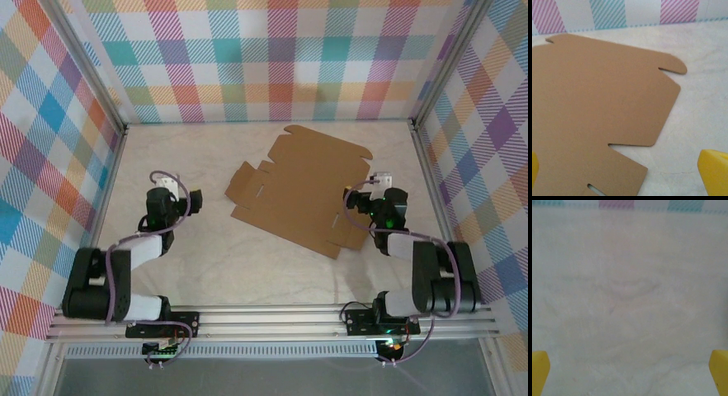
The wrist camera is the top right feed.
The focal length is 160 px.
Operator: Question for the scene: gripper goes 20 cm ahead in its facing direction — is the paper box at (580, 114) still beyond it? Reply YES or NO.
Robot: NO
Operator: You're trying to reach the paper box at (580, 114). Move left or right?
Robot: left
